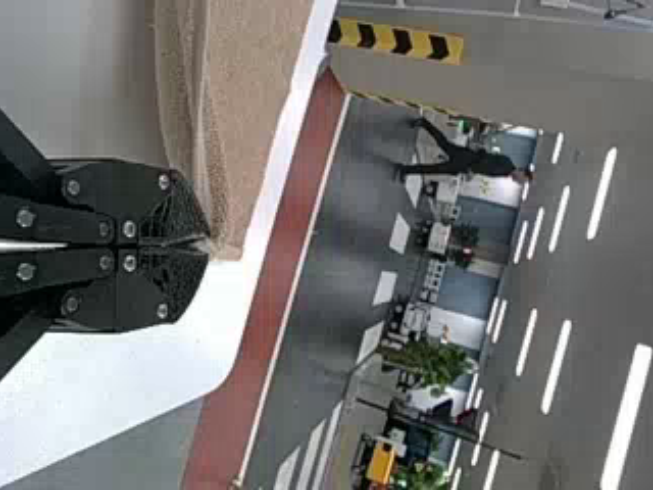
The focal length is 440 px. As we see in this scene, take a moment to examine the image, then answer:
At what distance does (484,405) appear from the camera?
10.781 meters

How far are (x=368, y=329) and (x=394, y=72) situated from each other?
16.661ft

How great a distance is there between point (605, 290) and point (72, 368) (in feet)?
18.422

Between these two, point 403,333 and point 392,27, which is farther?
point 403,333

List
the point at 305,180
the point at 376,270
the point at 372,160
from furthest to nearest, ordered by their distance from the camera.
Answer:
the point at 376,270, the point at 372,160, the point at 305,180

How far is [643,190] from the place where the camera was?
444.6cm

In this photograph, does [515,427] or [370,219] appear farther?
[515,427]

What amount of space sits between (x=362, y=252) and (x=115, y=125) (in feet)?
15.948

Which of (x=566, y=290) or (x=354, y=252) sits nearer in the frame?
(x=354, y=252)

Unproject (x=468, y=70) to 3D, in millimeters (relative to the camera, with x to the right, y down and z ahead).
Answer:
(727, -892, 2209)

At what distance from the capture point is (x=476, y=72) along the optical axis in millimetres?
2212

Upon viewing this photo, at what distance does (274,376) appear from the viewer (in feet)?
11.034

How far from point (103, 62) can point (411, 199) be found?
25.195 ft

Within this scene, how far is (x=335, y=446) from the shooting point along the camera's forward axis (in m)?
6.573

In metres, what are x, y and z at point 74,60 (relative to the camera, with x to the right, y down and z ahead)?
(-0.157, -0.116, 0.286)

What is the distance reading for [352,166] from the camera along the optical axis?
3847mm

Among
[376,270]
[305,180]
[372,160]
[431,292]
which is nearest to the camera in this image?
[305,180]

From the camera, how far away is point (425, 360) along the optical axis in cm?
887.7

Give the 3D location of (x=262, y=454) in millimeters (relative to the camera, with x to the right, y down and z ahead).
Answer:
(-499, 1649, 3524)

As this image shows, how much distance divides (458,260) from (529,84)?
13.081 meters

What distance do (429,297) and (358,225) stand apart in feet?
36.422

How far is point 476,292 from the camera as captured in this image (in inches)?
590.65

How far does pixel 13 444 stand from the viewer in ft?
0.980
